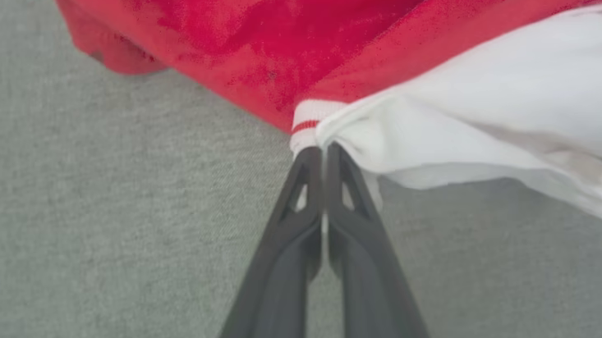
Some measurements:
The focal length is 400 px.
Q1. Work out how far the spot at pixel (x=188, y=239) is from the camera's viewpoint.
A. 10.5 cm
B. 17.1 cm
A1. B. 17.1 cm

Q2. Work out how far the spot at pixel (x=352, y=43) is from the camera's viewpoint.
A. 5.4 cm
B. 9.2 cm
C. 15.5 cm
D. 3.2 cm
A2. C. 15.5 cm

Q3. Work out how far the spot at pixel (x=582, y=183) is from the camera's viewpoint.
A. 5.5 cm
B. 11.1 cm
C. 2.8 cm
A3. B. 11.1 cm

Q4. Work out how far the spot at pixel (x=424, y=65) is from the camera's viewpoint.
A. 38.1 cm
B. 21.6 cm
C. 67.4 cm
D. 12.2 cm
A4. D. 12.2 cm

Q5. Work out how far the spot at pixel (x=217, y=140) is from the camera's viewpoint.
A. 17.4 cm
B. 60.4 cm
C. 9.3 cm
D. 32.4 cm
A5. A. 17.4 cm

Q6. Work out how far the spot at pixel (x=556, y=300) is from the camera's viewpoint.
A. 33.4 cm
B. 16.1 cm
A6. B. 16.1 cm

